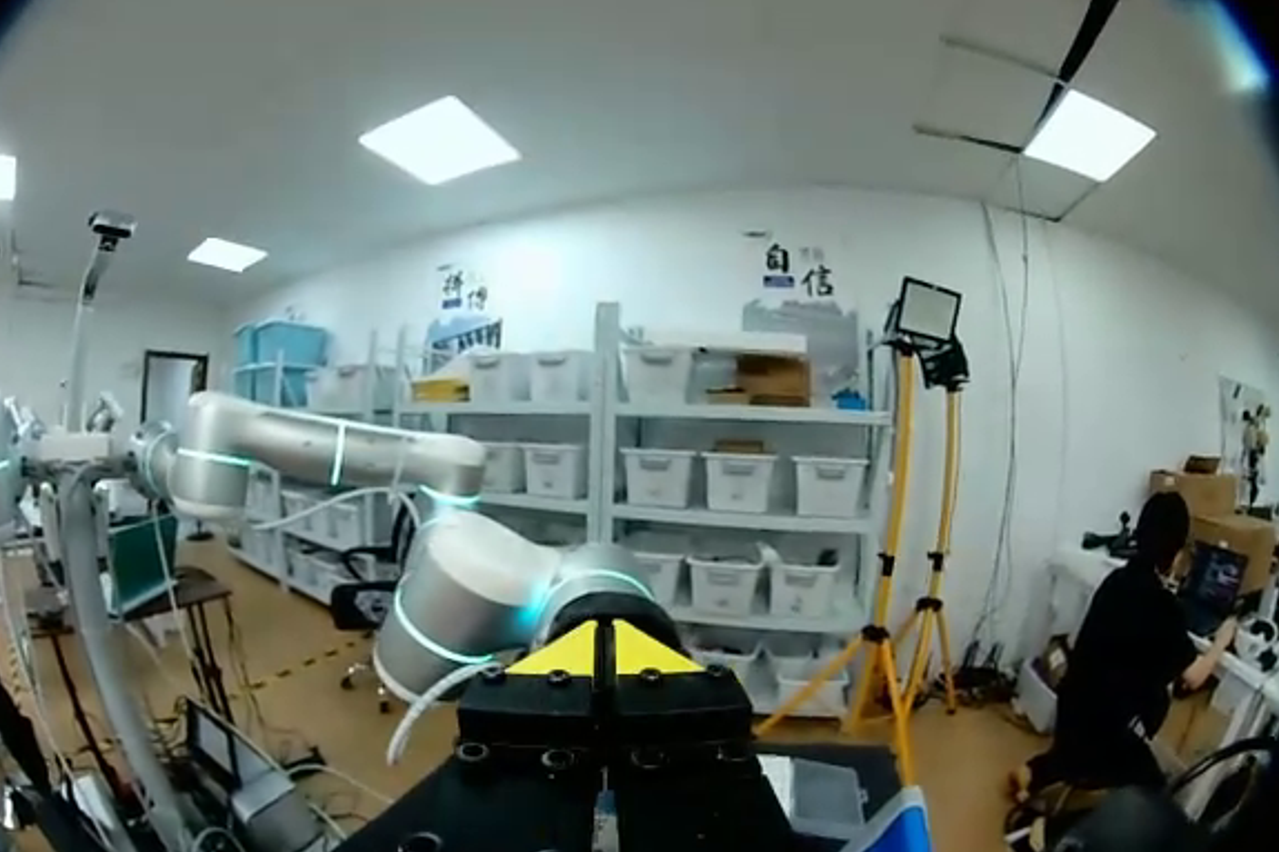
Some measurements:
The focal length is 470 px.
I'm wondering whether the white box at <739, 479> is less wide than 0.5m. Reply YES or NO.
YES.
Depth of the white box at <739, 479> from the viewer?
1.75m.
